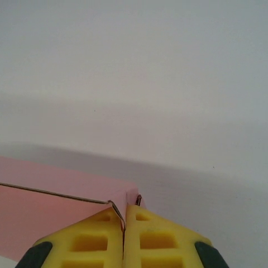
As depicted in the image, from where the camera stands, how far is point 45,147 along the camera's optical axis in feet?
0.845

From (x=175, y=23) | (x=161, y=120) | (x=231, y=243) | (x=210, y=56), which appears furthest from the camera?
(x=175, y=23)

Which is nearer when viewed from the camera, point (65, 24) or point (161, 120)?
point (161, 120)

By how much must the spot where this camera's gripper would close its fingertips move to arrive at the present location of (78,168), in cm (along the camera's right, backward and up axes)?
(-5.5, -13.9, -0.2)

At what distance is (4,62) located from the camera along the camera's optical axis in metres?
0.394

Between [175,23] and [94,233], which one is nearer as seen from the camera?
[94,233]

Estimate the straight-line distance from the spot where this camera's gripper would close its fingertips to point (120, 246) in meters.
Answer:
0.030

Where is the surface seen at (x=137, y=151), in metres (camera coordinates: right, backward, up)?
(0.004, -0.233, -0.019)

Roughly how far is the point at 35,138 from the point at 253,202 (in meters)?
0.245

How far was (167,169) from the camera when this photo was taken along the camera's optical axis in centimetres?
21.6

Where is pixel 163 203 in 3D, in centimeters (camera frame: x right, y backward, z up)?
(2.6, -19.7, -6.2)

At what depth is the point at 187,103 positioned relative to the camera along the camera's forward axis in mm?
259

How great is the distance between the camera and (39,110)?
0.297 meters

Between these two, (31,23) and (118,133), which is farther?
(31,23)

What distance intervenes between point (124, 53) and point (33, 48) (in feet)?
0.626

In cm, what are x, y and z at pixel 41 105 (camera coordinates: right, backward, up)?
(-13.3, -30.3, 4.0)

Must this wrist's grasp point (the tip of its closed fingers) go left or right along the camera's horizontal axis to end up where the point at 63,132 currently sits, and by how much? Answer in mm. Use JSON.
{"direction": "left", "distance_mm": 82}

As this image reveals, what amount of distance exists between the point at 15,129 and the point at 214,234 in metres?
0.263

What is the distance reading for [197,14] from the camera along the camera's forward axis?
0.367 m

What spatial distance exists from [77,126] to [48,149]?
4.4cm

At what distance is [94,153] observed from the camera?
241 millimetres

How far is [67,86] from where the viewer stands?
0.318 m

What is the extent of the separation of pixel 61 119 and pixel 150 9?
277 mm

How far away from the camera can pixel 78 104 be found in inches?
11.42

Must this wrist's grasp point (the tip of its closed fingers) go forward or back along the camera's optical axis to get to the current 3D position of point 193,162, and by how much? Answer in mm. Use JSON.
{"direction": "forward", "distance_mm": 122}

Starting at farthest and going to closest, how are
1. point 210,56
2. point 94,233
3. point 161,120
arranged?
point 210,56 → point 161,120 → point 94,233
